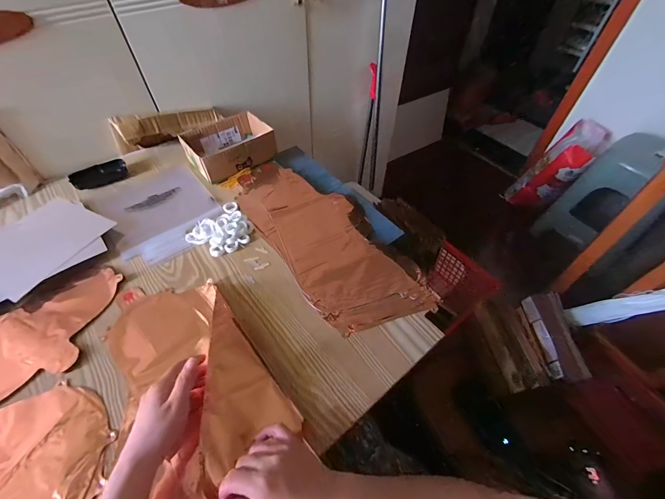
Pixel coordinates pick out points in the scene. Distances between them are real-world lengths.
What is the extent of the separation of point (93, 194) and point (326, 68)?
0.814 metres

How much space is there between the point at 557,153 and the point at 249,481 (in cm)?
197.9

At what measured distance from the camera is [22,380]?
430 mm

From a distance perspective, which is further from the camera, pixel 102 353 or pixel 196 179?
pixel 196 179

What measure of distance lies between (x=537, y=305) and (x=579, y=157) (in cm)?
125.7

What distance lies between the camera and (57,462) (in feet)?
1.209

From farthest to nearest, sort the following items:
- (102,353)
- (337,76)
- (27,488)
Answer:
(337,76)
(102,353)
(27,488)

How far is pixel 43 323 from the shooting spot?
48.4 cm

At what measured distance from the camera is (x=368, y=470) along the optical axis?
0.475 m

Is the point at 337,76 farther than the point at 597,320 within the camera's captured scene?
Yes

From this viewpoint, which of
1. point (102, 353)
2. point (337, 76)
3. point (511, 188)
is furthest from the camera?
point (511, 188)

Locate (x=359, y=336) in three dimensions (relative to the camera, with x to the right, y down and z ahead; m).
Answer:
(0.042, 0.136, 0.475)

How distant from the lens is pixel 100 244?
57.0 centimetres

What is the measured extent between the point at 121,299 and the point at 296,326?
30.1cm

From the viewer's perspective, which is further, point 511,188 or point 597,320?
point 511,188

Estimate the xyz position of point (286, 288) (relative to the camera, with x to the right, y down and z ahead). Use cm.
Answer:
(-8.0, 6.7, 52.7)

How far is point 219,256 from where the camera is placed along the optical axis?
0.566 metres

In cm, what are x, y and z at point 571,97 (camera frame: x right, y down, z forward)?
(124.6, -79.1, 158.0)

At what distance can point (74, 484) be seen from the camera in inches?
14.01

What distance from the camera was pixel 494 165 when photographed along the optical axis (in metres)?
1.897

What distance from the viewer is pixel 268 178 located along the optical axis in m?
0.699

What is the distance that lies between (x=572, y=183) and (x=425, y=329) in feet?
5.589

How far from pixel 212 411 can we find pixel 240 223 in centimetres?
33.7
